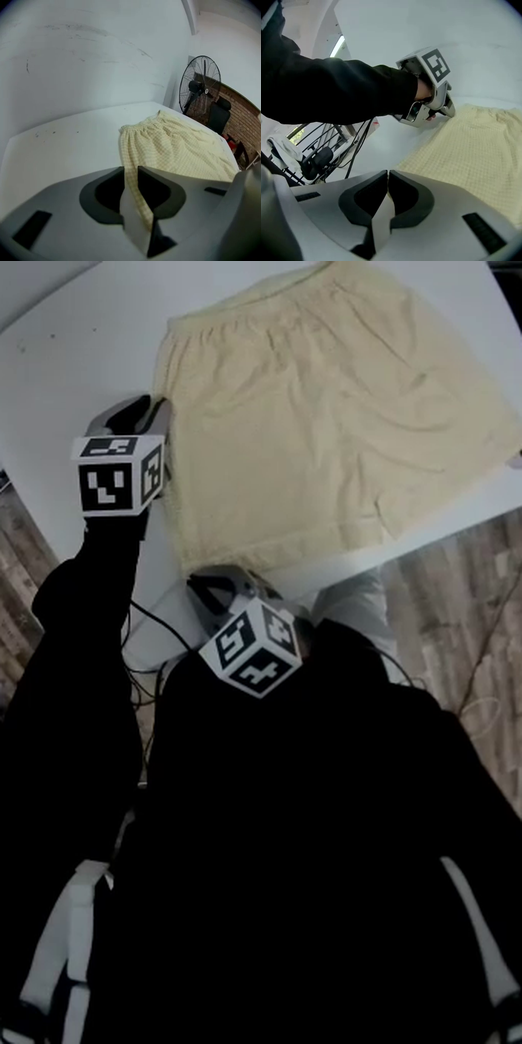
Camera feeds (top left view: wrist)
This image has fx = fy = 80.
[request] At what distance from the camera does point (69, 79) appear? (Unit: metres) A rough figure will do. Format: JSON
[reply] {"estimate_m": 0.17}
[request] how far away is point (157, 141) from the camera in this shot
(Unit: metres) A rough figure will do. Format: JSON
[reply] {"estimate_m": 0.18}
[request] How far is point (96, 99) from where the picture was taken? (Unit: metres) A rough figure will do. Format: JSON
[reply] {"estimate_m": 0.27}
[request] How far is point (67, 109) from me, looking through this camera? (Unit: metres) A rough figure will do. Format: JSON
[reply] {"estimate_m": 0.21}
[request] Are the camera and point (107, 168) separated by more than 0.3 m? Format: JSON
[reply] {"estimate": false}
